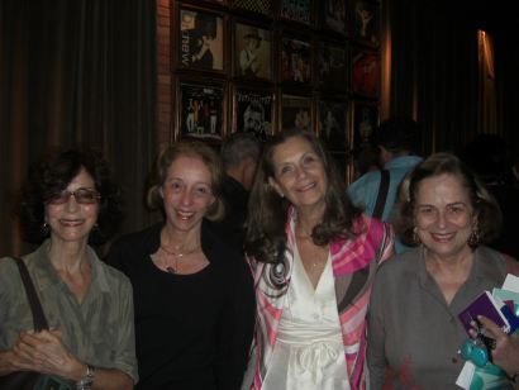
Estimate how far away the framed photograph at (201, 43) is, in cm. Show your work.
Endpoints: (201, 11), (201, 69)
True span ≈ 34.4 cm
Span in the image = 69 - 11 = 58 px
Focal length ≈ 570 px
Distance from the camera = focal length · true span / span in the image = 570 · 34.4 / 58 = 338.1 cm
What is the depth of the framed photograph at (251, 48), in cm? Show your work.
Endpoints: (253, 26), (253, 77)
True span ≈ 32.7 cm
Span in the image = 77 - 26 = 51 px
Distance from the camera = focal length · true span / span in the image = 570 · 32.7 / 51 = 365.5 cm
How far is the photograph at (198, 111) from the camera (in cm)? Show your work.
Endpoints: (201, 85), (201, 138)
True span ≈ 31.6 cm
Span in the image = 138 - 85 = 53 px
Distance from the camera = focal length · true span / span in the image = 570 · 31.6 / 53 = 339.8 cm
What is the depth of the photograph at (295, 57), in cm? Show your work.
Endpoints: (296, 39), (295, 82)
True span ≈ 30.3 cm
Span in the image = √((296 - 295)² + (82 - 39)²) = 43 px
Distance from the camera = focal length · true span / span in the image = 570 · 30.3 / 43 = 401.7 cm
